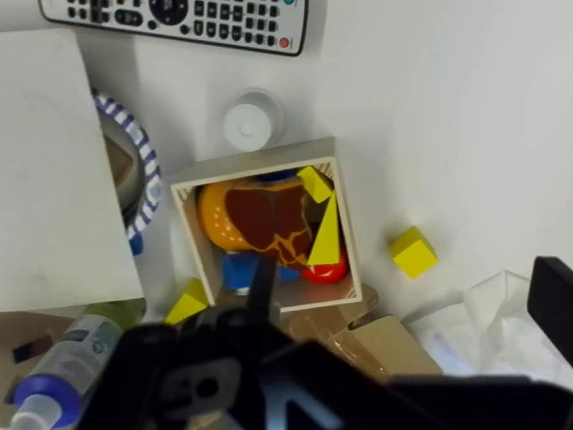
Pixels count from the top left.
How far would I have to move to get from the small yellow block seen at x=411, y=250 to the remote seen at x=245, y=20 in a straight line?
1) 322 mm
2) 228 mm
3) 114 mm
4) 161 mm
2
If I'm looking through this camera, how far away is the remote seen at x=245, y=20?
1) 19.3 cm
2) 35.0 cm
2
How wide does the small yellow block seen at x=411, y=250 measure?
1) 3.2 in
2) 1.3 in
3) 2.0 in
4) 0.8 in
2
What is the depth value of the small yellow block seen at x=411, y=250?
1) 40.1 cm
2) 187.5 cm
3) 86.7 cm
1
